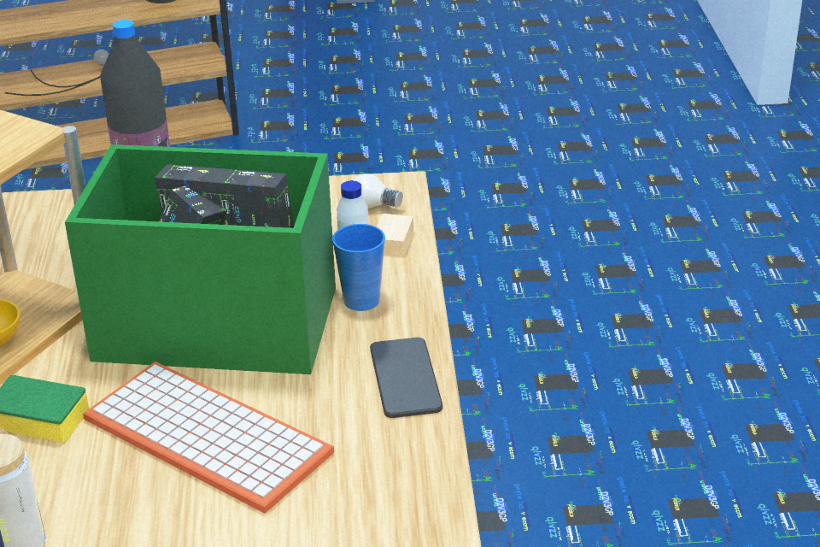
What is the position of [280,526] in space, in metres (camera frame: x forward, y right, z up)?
(1.658, -0.149, -0.291)

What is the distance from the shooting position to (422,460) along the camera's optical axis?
1747 millimetres

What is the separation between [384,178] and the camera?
231.1 centimetres

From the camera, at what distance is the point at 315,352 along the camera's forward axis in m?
1.92

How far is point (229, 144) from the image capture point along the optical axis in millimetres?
3676

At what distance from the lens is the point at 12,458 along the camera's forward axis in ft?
5.08

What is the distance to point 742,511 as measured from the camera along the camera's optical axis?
253.2 cm

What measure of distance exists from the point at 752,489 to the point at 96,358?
4.113 feet

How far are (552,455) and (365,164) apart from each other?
3.807ft

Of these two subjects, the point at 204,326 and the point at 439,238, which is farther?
the point at 439,238

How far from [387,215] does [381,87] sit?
5.954 feet

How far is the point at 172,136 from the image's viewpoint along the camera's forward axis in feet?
12.09

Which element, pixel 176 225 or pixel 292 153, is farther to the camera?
pixel 292 153

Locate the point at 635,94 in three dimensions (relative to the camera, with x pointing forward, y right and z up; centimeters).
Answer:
(386.1, 60.6, 48.0)

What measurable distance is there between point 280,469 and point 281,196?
351 mm

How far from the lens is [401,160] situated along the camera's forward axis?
141.42 inches

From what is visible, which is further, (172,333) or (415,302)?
(415,302)
